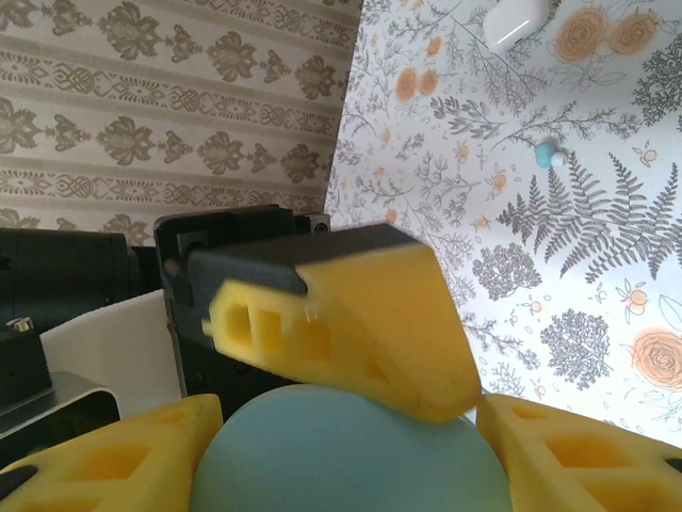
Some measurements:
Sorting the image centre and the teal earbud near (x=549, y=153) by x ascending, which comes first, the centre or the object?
the centre

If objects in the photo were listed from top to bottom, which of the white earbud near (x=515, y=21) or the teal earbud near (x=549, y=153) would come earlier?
the white earbud

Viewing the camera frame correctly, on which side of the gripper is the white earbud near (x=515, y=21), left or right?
right

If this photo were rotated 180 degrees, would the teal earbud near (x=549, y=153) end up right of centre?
no

